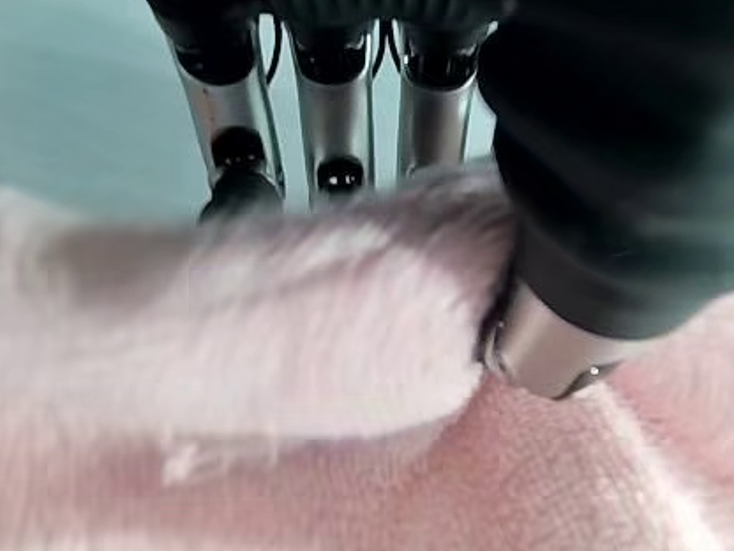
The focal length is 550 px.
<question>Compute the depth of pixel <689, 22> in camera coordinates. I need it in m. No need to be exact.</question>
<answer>0.05 m</answer>
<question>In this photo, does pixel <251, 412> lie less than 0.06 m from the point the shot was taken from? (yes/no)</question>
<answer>no</answer>
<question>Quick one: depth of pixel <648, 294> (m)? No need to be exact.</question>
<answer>0.08 m</answer>
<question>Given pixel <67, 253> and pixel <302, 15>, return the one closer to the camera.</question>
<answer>pixel <302, 15></answer>
